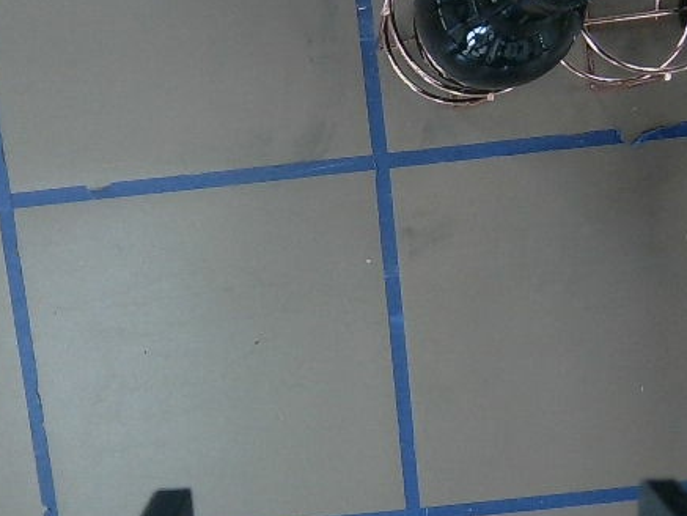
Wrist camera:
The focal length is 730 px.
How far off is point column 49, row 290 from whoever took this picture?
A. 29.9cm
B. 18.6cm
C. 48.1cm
C. 48.1cm
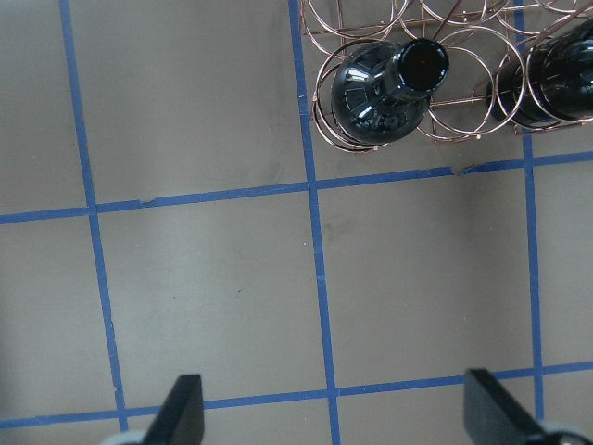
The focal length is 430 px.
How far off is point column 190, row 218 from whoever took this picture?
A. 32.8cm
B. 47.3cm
B. 47.3cm
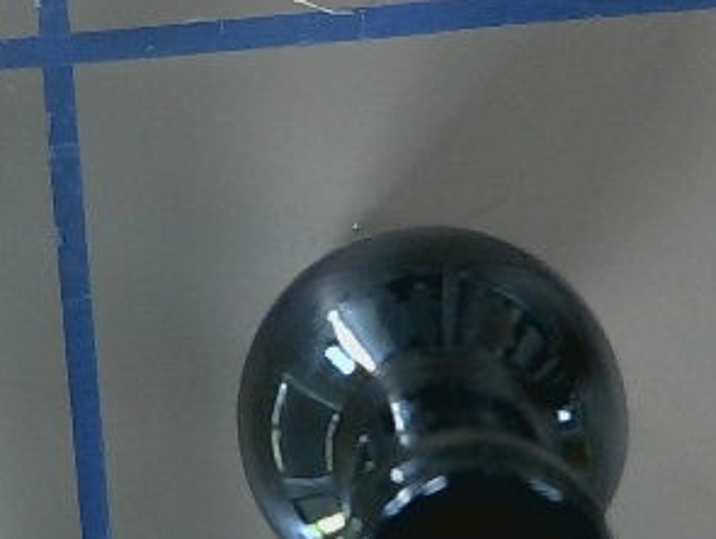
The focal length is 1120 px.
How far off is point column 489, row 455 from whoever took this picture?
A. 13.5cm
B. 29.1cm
A. 13.5cm
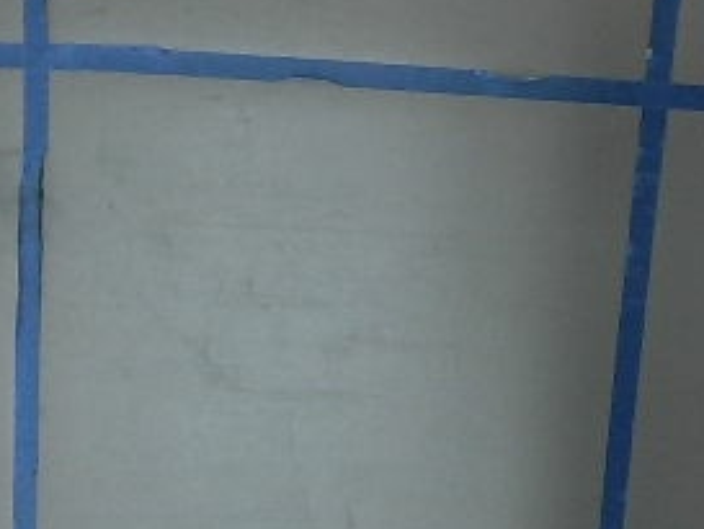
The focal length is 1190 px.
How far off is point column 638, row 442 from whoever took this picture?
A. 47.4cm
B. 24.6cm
A. 47.4cm
